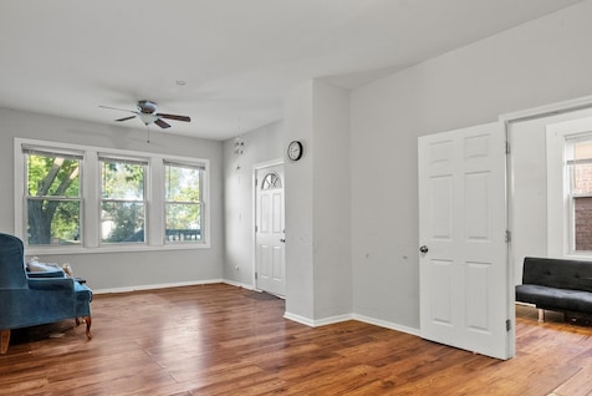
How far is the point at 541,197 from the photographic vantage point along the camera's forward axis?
5.52 m

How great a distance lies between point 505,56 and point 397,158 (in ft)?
4.46

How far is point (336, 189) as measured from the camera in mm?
4736

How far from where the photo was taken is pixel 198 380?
286 centimetres

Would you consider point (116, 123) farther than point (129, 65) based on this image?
Yes

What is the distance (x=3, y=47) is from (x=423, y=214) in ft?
14.2

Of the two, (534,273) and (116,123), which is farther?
(116,123)

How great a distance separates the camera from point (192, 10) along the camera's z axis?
3164mm

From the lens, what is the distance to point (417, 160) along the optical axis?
413 cm

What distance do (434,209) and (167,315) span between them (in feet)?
11.3

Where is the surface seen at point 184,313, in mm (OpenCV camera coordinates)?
(-1437, 1493, 5039)

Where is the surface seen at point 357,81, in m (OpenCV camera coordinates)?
(0.71, -1.32, 4.64)

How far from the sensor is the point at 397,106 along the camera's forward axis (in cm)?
436

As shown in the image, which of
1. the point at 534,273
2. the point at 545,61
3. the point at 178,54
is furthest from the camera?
the point at 534,273

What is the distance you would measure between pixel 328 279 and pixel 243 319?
3.80ft

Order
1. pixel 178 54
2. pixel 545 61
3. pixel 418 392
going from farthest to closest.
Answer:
pixel 178 54
pixel 545 61
pixel 418 392

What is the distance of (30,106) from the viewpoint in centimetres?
573

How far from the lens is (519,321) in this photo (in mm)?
4583

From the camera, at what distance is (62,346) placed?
3.69 m

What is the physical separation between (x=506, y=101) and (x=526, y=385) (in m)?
2.28

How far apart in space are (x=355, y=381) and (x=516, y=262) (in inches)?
157

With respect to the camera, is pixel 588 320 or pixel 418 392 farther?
pixel 588 320

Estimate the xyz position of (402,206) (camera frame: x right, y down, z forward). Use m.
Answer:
(1.15, 0.09, 4.26)
